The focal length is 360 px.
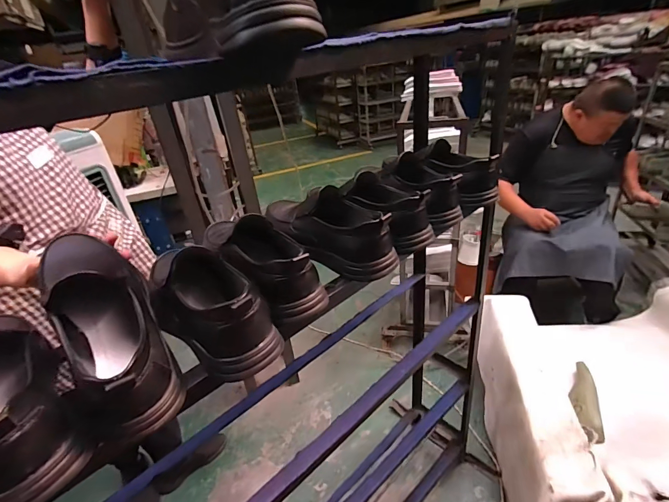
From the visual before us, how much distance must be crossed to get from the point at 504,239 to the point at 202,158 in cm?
154.7

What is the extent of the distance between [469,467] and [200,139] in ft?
5.88

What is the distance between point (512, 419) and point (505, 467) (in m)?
0.17

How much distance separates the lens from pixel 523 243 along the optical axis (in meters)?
1.46

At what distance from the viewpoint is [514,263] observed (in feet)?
4.89

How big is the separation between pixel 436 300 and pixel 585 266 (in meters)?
0.65

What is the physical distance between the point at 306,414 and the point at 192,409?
47.4 centimetres

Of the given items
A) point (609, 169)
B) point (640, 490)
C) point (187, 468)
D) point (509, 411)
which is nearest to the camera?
point (640, 490)

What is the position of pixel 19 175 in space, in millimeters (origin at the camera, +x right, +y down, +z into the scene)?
(-633, -151, 716)

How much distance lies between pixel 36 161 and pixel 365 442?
49.28 inches

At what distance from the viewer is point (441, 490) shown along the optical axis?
1143mm

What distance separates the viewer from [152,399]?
0.33 m

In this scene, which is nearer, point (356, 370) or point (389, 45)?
point (389, 45)

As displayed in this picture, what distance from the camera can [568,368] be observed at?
118.6cm

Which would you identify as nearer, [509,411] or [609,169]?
[509,411]

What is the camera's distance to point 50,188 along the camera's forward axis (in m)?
0.77

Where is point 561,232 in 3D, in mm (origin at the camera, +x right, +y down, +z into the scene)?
(934, -75, 1465)

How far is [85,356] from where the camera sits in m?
0.38

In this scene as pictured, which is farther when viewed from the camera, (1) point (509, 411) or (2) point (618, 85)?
(2) point (618, 85)

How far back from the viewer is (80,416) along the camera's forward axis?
1.047ft

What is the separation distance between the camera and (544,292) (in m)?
1.72

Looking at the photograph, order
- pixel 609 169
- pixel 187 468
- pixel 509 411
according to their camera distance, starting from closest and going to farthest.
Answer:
1. pixel 509 411
2. pixel 187 468
3. pixel 609 169

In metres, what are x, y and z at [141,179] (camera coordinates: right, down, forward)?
(-1.138, -0.420, 2.100)
